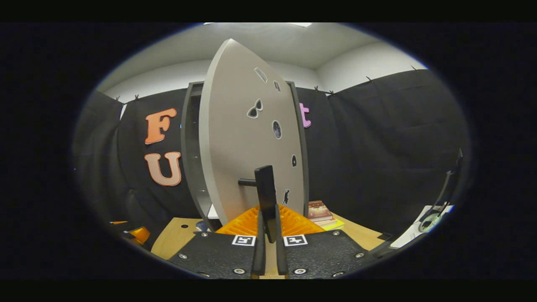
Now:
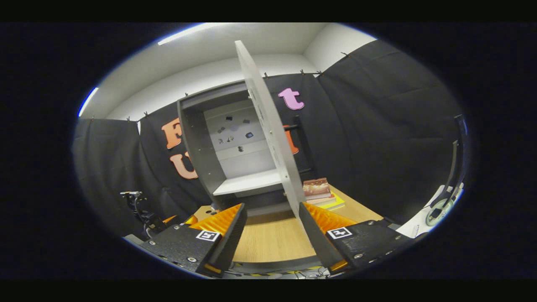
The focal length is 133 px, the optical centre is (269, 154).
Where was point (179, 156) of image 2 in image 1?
[157, 156]
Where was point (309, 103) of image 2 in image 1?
[315, 123]
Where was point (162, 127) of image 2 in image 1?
[147, 117]
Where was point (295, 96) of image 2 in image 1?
[305, 113]
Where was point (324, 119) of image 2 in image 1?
[327, 141]
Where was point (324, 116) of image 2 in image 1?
[327, 138]
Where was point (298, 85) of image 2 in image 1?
[308, 102]
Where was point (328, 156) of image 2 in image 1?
[324, 179]
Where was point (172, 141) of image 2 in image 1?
[153, 136]
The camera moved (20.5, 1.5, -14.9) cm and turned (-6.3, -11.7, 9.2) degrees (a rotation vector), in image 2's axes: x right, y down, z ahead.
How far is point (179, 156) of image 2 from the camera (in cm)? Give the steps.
In image 1: (157, 156)
Lens distortion: too large to triangulate
Estimated depth ~ 106.2 cm
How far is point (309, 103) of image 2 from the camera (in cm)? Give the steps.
In image 1: (315, 123)
Lens distortion: too large to triangulate
Estimated depth ~ 117.4 cm
